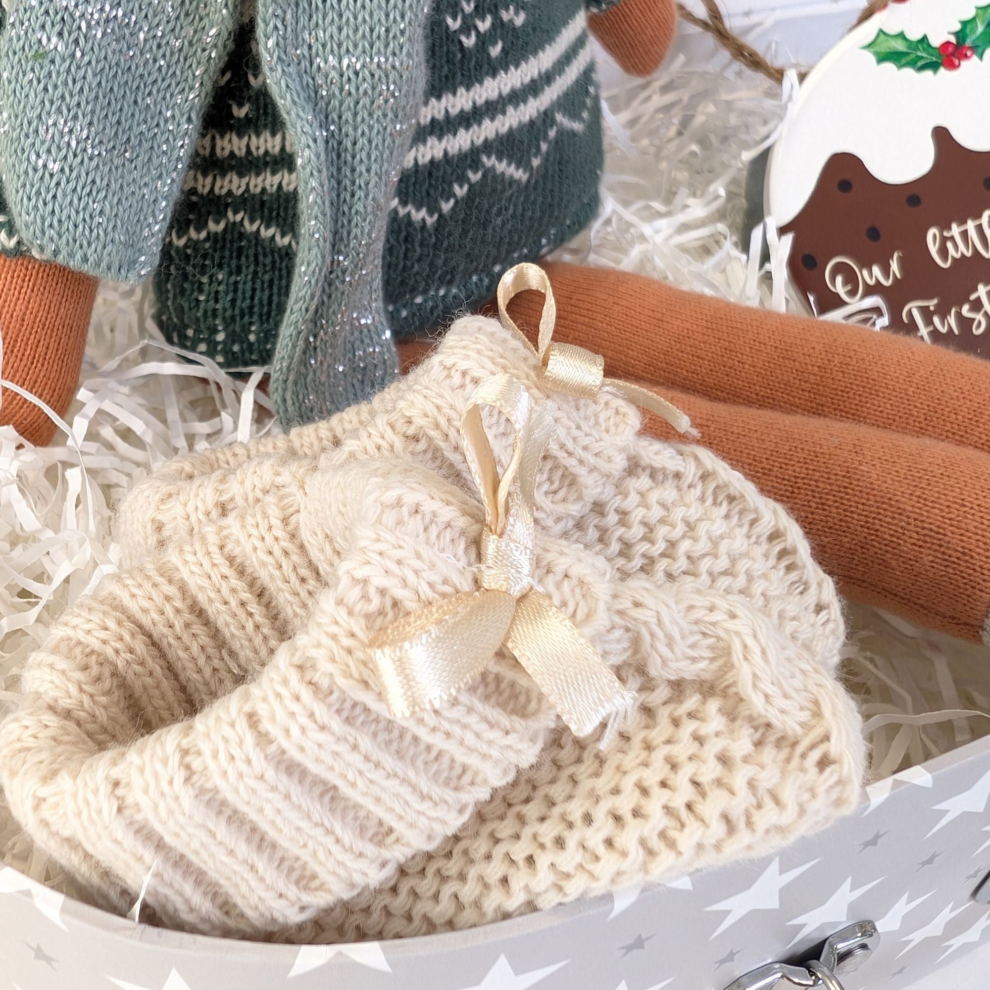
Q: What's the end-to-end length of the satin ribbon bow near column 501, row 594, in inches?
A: It's 1.8 in long.
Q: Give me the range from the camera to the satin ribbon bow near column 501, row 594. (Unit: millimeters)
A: It's 193 mm away.
